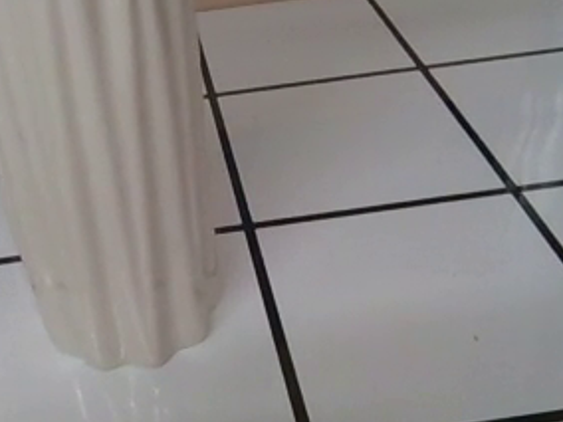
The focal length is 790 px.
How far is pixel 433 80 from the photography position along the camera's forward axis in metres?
0.375

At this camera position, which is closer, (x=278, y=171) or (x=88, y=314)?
(x=88, y=314)

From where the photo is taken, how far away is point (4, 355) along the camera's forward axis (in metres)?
0.238

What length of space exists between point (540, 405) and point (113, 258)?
0.408 ft

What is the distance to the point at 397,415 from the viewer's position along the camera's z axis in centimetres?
22.2

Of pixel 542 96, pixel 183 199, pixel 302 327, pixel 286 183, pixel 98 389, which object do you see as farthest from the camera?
pixel 542 96

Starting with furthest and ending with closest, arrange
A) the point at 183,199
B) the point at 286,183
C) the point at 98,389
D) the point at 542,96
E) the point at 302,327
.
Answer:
1. the point at 542,96
2. the point at 286,183
3. the point at 302,327
4. the point at 98,389
5. the point at 183,199

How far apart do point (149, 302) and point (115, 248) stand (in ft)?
0.076

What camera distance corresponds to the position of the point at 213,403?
224mm

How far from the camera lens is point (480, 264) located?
0.273 meters

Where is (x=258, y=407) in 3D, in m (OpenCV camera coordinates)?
(-0.007, 0.056, 0.223)

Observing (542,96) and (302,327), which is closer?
(302,327)

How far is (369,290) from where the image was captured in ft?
0.860

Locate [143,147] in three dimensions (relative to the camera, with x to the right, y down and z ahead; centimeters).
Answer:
(-3.4, -1.5, 18.9)

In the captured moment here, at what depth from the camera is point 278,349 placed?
242 mm

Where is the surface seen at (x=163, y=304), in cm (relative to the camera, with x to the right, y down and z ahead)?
(-3.4, 2.7, 22.2)

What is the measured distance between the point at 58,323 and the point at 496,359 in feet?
0.428

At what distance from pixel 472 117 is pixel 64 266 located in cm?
20.4

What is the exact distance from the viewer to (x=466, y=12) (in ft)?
1.419

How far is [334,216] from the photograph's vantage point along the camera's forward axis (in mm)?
294

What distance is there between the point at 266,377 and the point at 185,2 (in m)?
0.110

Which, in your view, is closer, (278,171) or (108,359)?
(108,359)

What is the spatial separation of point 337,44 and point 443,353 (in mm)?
211
